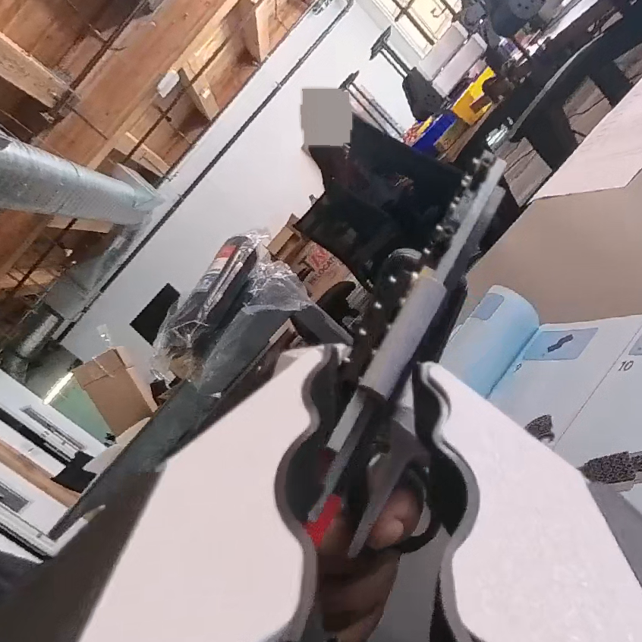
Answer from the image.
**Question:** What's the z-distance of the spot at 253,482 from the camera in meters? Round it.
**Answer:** 0.09 m.

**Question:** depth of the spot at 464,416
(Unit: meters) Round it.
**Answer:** 0.11 m.

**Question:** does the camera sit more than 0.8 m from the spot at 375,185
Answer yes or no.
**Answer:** Yes.

